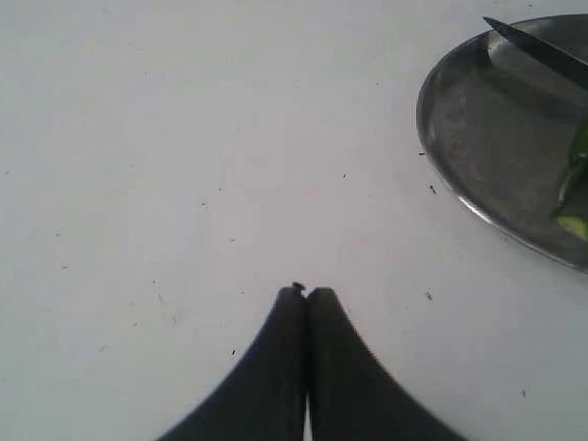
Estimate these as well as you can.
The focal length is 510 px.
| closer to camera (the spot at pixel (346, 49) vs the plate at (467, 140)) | the plate at (467, 140) |
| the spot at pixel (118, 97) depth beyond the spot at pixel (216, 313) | 15.7 centimeters |
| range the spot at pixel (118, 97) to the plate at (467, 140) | 27.7 centimeters |
